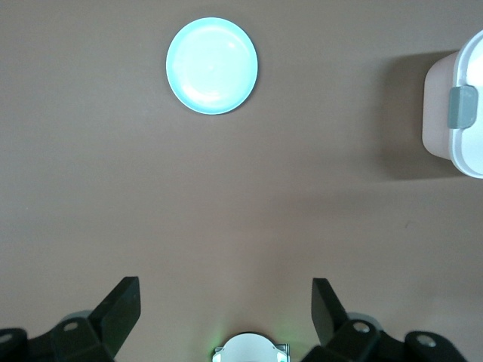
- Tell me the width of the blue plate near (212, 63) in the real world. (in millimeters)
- Around 185 millimeters
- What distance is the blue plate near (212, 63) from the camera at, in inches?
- Around 23.4 inches
